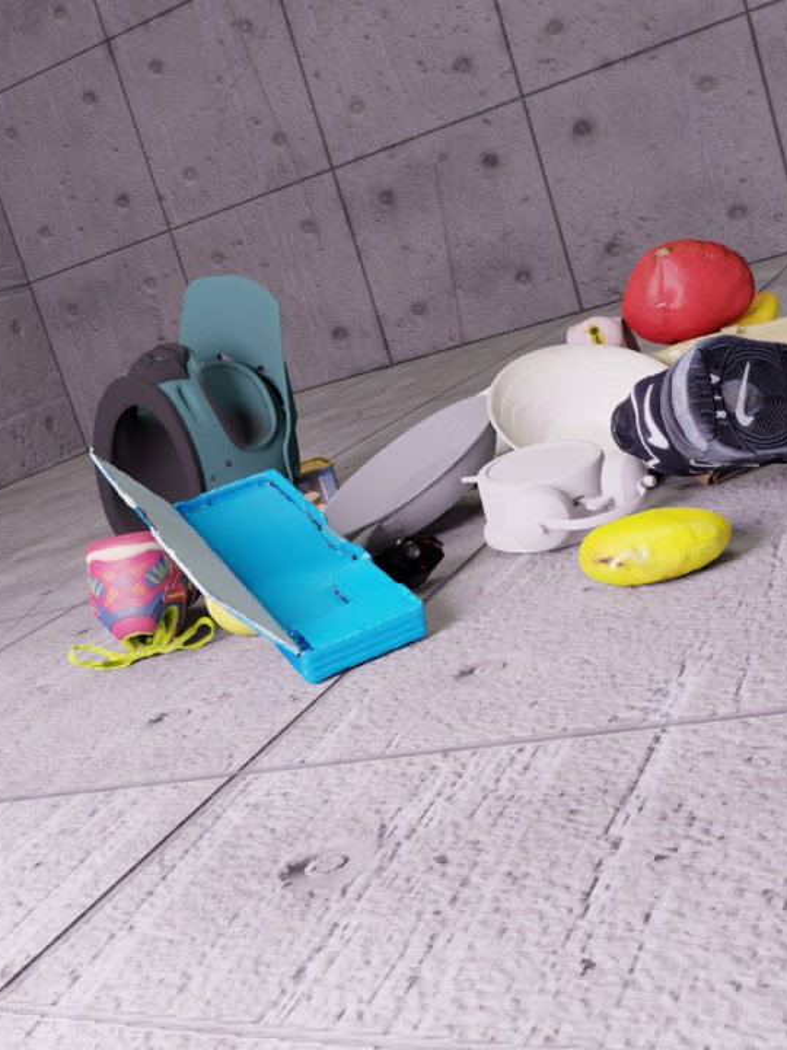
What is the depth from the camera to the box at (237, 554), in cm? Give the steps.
Edges: (90, 451), (341, 673)
True size parallel to the image plane ≈ 23.1 cm
Size in pixels = sqrt((341 - 90)^2 + (673 - 451)^2) = 335 px
Focal length ≈ 1340 px
Depth = focal length * true size / size in pixels = 1340 * 23.1 / 335 = 92.4 cm
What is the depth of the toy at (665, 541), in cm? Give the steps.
Edges: (581, 566), (731, 526)
True size parallel to the image plane ≈ 9.7 cm
Size in pixels = sqrt((731 - 581)^2 + (566 - 526)^2) = 155 px
Depth = focal length * true size / size in pixels = 1340 * 9.7 / 155 = 83.9 cm
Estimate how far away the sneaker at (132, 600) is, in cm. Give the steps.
Edges: (77, 645), (207, 644)
True size parallel to the image plane ≈ 10.6 cm
Size in pixels = sqrt((207 - 77)^2 + (645 - 644)^2) = 130 px
Depth = focal length * true size / size in pixels = 1340 * 10.6 / 130 = 109.3 cm
